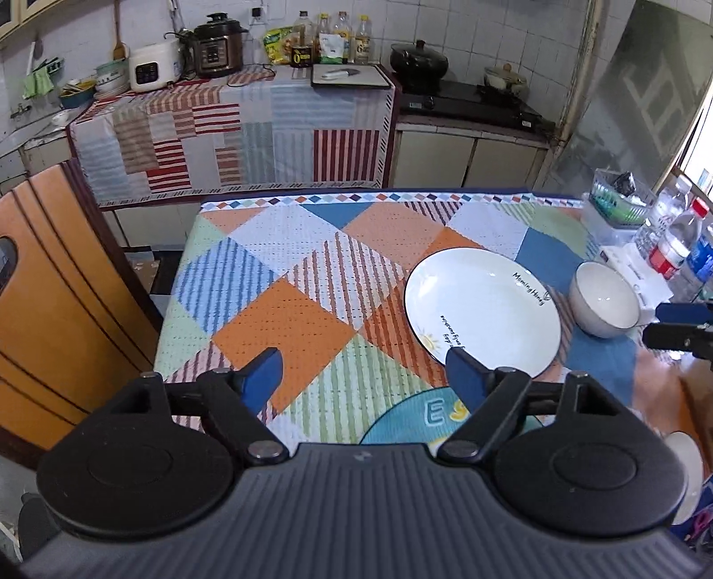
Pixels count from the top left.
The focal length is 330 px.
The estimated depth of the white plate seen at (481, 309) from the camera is 39.8 cm.
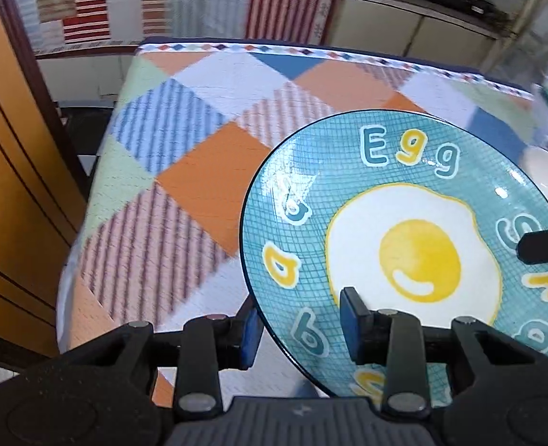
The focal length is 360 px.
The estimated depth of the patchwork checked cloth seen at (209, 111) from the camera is 42.7 cm.
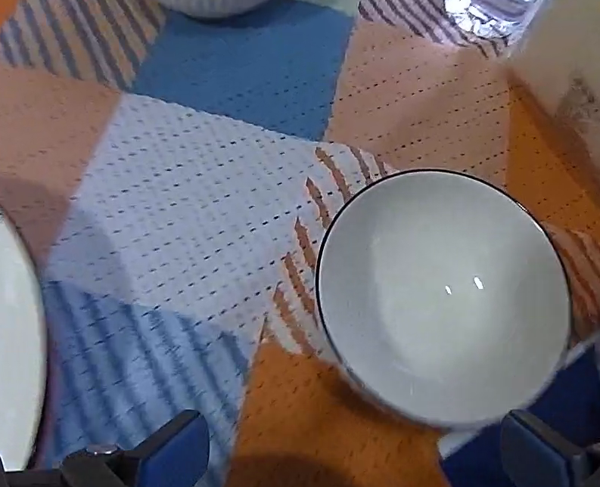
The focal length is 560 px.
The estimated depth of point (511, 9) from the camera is 35.8 cm.
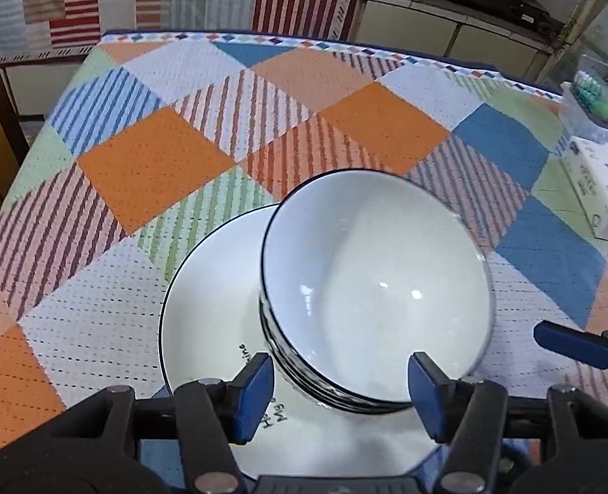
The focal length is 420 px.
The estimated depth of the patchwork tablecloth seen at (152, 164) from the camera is 38.2 cm.
